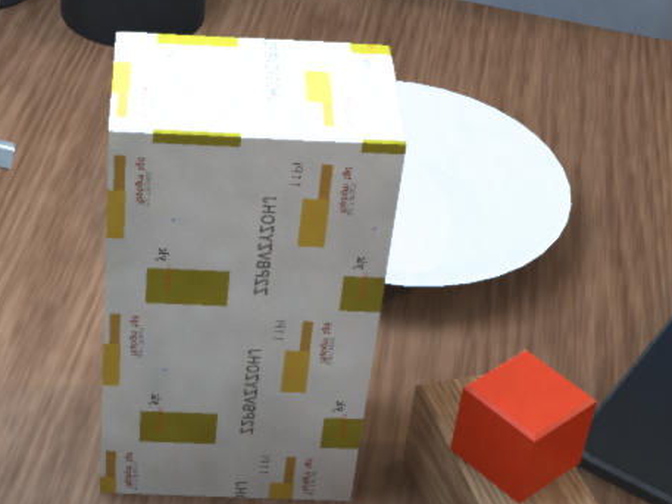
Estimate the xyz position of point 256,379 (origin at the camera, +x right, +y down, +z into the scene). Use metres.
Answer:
(-0.027, 0.044, 0.560)

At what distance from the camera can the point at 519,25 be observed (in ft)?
2.908

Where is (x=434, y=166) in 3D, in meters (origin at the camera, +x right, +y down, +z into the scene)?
(0.046, -0.040, 0.767)

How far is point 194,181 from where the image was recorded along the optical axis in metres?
0.507

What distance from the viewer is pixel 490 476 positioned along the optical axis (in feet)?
1.836

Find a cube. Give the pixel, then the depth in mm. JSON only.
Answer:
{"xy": [522, 425], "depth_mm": 539}

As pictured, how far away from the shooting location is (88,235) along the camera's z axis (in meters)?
0.706

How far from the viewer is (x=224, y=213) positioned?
0.515 metres

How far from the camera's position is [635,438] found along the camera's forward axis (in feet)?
2.073

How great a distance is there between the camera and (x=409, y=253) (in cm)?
71.4

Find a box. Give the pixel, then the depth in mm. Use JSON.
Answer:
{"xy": [244, 262], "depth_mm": 528}

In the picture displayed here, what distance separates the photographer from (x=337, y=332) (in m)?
0.549
